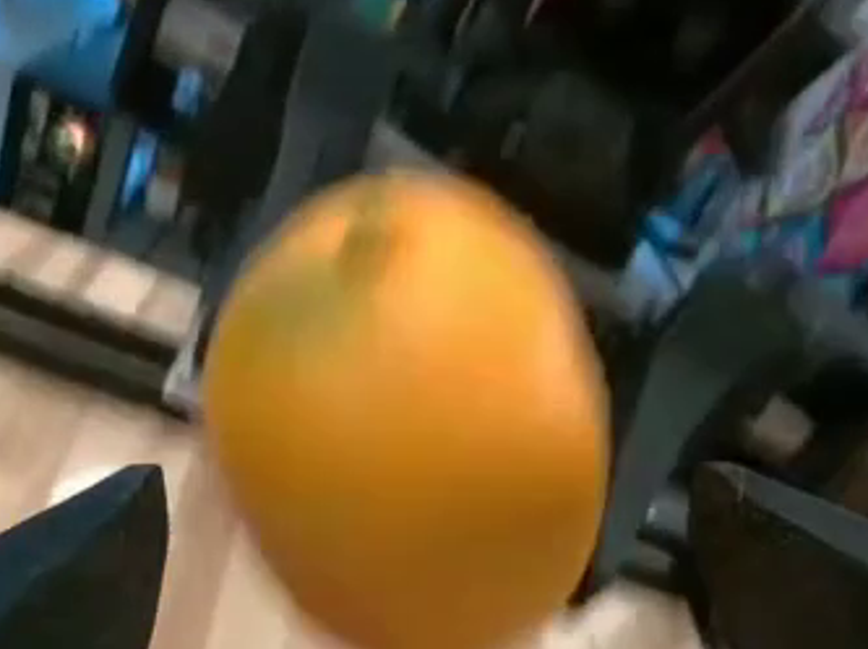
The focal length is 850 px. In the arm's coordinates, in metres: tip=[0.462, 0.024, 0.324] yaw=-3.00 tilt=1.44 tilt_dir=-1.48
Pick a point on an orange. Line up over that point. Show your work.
Orange: at (407, 415)
Where the gripper would land: (430, 508)
Offset right in the picture ≈ -0.010 m
Offset up in the picture ≈ -0.007 m (as if seen from straight overhead; perspective puts the point's pixel above the landing spot)
Picture right, in the arm's axes = (cos(yaw), sin(yaw)) = (cos(-3.00), sin(-3.00)) = (-0.990, -0.141)
Picture up, in the arm's axes = (-sin(yaw), cos(yaw)) = (0.141, -0.990)
Move = offset right * picture right + offset up * picture up = -0.010 * (-0.990, -0.141) + (-0.007) * (0.141, -0.990) = (0.009, 0.008) m
Goal = tip + move = (0.462, 0.024) + (0.009, 0.008) = (0.471, 0.032) m
Distance to move = sqrt(0.009^2 + 0.008^2) = 0.012 m
Lined up before moving (within 0.02 m)? 0.012 < 0.02, so yes
